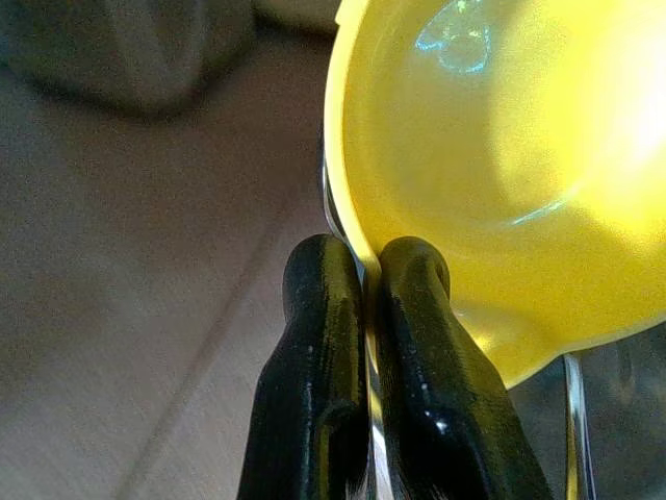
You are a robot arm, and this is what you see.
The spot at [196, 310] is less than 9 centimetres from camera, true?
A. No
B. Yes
A.
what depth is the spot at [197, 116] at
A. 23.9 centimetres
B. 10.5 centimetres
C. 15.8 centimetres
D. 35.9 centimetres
A.
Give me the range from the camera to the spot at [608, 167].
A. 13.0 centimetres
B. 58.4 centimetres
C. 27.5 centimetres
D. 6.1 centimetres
A.
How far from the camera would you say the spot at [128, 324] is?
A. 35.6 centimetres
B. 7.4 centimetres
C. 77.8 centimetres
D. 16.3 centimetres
D.
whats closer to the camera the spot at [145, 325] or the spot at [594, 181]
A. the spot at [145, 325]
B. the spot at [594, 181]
B.
